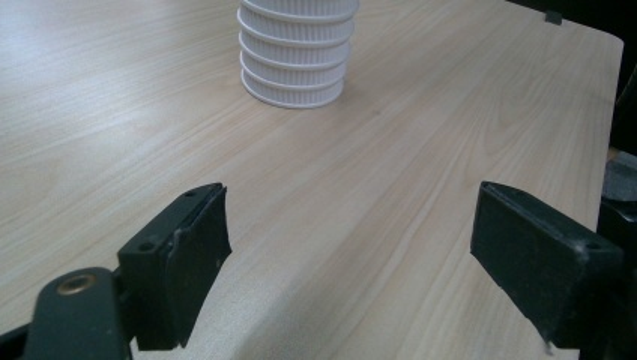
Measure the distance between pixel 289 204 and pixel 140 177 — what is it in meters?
0.08

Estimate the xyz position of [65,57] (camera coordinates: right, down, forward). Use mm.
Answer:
(-189, -91, 241)

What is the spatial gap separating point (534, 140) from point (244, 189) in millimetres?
213

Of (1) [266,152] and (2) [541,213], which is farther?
(1) [266,152]

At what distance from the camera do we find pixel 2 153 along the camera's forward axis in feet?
0.57

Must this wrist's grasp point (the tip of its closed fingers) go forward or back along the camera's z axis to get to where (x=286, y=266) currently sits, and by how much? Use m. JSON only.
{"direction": "forward", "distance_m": 0.036}

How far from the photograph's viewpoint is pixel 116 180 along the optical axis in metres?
0.17

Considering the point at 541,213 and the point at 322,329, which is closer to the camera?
the point at 541,213

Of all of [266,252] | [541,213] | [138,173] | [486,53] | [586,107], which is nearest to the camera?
[541,213]

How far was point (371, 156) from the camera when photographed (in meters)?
0.21

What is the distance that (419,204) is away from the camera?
0.18 metres

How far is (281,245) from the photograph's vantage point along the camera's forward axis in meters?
0.16

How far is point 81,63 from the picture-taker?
0.24 metres

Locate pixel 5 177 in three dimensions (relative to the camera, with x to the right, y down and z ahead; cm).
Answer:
(-15.9, -0.1, 16.4)

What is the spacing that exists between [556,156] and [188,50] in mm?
294

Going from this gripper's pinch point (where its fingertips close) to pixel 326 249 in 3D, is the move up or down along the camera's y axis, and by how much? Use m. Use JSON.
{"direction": "down", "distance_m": 0.026}

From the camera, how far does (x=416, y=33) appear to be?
34.9cm

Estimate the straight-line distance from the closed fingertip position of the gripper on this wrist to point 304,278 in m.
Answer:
0.05

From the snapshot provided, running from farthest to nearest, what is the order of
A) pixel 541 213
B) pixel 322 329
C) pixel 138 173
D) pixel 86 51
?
pixel 86 51 → pixel 138 173 → pixel 322 329 → pixel 541 213

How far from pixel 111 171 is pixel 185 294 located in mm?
135

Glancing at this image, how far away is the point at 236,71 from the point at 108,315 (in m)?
0.23

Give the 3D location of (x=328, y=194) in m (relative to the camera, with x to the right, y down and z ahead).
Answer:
(0.005, 0.008, 0.181)

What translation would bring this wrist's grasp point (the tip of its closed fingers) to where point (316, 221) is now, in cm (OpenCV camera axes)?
(-1.1, 1.4, 5.5)

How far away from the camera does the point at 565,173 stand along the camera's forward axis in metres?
0.22

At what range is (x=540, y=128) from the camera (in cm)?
25.3

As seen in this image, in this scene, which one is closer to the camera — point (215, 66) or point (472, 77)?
point (215, 66)
